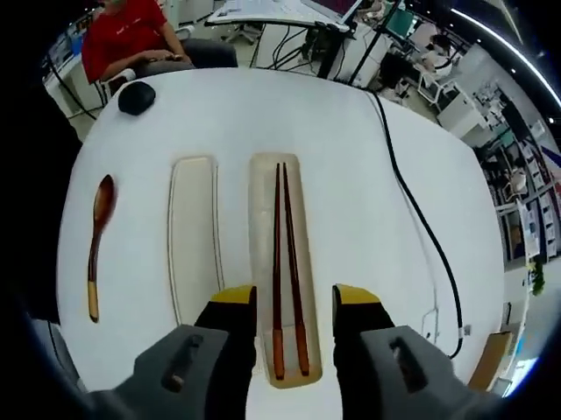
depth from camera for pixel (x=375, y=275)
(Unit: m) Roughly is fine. 0.19 m
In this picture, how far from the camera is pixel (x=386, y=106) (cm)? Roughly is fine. 34 cm
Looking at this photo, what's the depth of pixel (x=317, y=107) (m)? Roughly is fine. 0.27 m
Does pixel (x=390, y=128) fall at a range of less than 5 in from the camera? No
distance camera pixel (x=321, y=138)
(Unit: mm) 246 mm
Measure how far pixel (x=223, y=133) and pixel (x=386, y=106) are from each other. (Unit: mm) 353 mm
